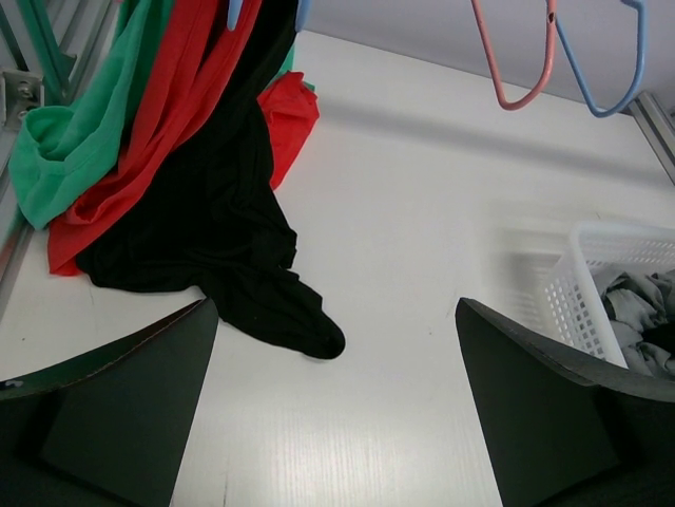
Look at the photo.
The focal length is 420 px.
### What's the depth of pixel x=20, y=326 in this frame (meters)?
0.354

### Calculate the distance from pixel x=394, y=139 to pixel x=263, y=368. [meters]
0.381

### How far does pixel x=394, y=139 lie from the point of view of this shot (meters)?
0.606

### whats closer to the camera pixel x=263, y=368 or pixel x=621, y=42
pixel x=263, y=368

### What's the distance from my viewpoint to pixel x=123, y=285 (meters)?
0.388

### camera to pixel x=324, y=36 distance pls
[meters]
0.678

